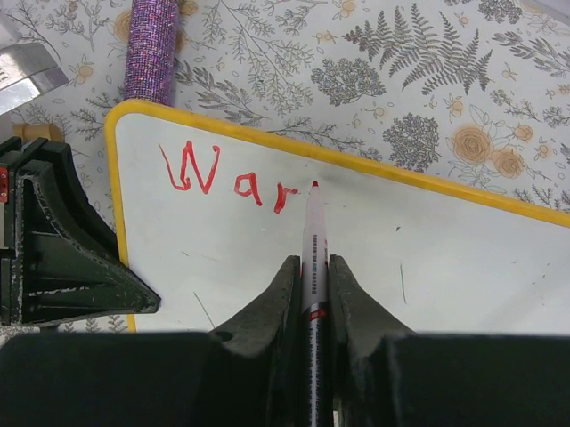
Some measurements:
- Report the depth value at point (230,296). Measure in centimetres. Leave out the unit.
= 26.3
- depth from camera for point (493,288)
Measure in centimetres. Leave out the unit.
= 21.5
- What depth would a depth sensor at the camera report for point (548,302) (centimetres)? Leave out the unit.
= 21.2
